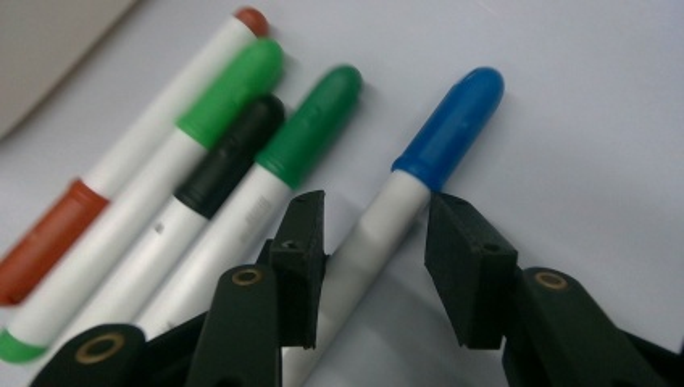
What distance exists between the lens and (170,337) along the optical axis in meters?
0.064

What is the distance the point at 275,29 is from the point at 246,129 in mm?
53

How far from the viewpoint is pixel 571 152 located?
0.113 m

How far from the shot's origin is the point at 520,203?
0.364ft

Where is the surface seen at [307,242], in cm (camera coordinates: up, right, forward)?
(-1.0, -0.7, 7.2)

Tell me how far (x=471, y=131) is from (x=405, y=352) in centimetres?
7.1

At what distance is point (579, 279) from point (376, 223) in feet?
0.205

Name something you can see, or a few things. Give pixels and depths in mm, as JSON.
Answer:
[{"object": "blue marker", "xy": [447, 134], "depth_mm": 108}]

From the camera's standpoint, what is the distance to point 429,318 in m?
0.105

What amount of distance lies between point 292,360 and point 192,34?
0.440 feet

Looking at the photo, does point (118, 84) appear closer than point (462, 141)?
No

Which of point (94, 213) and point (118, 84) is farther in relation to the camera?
point (118, 84)

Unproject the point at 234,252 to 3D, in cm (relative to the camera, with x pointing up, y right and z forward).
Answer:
(-1.7, -3.2, 10.7)

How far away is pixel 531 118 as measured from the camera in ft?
0.388

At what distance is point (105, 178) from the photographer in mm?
117

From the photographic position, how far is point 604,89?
0.118 metres

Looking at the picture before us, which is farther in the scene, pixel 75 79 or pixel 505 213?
pixel 75 79

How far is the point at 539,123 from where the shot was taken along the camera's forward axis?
0.118 metres
